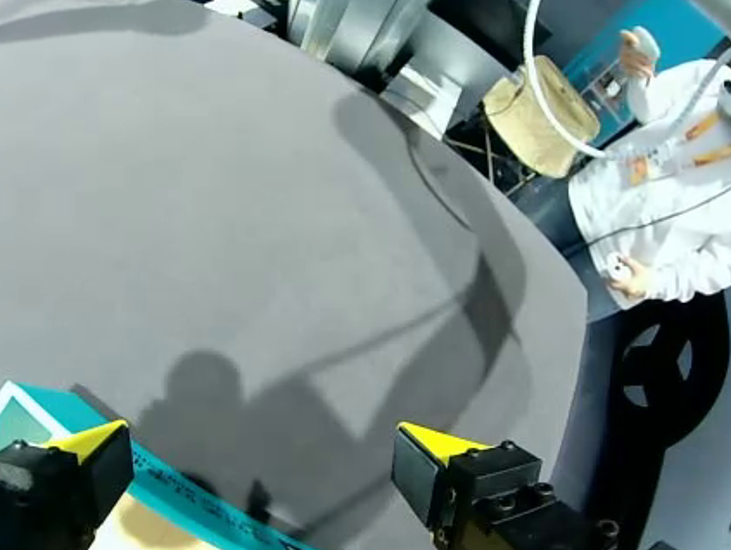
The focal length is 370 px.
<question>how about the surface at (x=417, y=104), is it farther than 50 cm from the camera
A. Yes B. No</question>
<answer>A.</answer>
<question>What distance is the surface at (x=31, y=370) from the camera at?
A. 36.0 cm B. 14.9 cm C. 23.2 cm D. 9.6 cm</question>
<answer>C.</answer>
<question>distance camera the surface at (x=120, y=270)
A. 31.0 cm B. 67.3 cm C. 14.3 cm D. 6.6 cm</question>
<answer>A.</answer>
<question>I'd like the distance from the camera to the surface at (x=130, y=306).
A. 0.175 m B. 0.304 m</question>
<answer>B.</answer>
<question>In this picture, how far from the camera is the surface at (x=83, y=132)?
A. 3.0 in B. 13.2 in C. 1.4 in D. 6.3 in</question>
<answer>B.</answer>
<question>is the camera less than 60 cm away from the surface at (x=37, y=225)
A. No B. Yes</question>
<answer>B.</answer>
